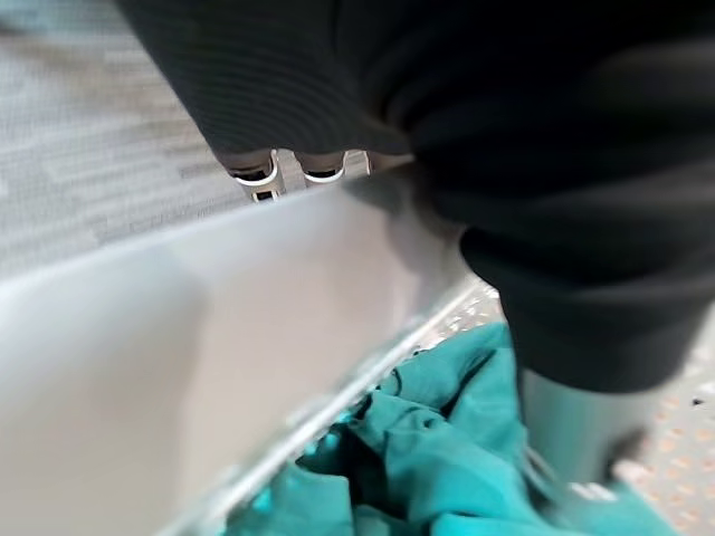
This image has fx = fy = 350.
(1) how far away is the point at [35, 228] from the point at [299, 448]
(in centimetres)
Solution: Around 57.9 cm.
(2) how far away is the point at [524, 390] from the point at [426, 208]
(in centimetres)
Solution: Around 4.0 cm.
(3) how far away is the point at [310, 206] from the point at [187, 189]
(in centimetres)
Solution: Around 61.0 cm.
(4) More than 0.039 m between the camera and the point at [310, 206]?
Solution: Yes.
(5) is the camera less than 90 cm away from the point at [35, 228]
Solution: Yes.
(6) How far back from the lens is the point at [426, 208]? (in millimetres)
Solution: Around 68 mm.
